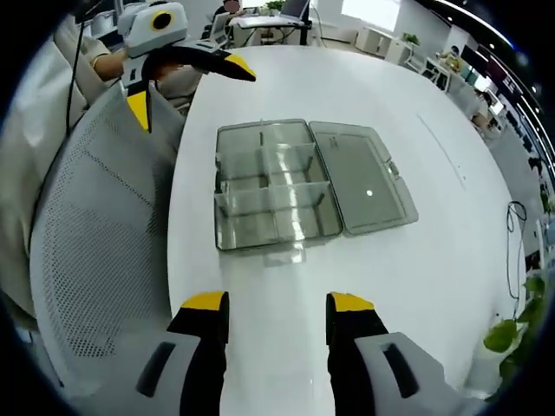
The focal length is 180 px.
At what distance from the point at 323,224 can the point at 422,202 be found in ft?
0.603

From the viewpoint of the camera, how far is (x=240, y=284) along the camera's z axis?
0.598 ft

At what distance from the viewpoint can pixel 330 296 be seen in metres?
0.094

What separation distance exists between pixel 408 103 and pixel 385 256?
18.82 inches

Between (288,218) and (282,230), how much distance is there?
0.017 meters

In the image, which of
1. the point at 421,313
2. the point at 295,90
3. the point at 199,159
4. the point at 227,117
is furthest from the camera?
the point at 295,90

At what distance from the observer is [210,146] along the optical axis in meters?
0.261

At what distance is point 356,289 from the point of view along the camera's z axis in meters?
0.180

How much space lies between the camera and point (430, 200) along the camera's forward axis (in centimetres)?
23.0

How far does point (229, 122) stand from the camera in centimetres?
28.5

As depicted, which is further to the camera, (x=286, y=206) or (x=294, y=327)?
(x=286, y=206)

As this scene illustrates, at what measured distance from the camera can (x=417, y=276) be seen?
18.2 cm

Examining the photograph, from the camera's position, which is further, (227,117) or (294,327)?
(227,117)

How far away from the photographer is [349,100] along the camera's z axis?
33.0cm

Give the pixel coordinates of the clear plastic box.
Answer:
[260,220]

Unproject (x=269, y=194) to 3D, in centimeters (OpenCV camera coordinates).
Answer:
(-0.9, -1.7, 18.1)

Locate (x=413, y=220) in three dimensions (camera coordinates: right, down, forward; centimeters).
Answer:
(16.6, 1.0, 18.1)

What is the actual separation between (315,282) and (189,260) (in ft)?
0.473
